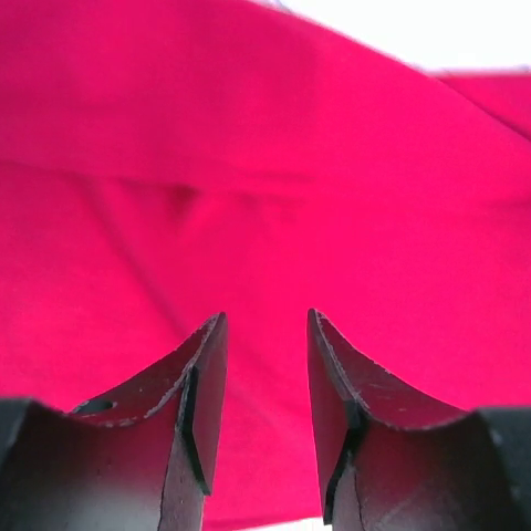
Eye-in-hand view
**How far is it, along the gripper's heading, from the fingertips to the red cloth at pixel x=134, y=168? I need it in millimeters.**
94 mm

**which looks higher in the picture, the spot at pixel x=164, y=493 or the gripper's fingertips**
the gripper's fingertips

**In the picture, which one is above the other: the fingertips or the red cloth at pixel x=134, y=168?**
the red cloth at pixel x=134, y=168

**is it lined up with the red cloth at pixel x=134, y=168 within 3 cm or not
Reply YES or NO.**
NO

